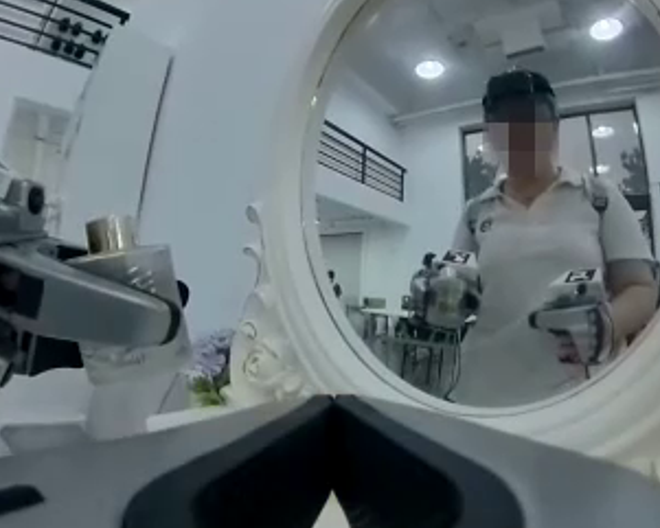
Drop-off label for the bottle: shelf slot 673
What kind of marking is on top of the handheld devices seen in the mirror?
They have black and white square markers on them.
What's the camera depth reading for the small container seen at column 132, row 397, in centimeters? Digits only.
67.0
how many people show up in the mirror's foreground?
Just one
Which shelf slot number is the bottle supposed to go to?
The bottle should go to shelf slot 673.
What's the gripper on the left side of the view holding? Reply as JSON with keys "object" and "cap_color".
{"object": "bottle", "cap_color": "gold"}
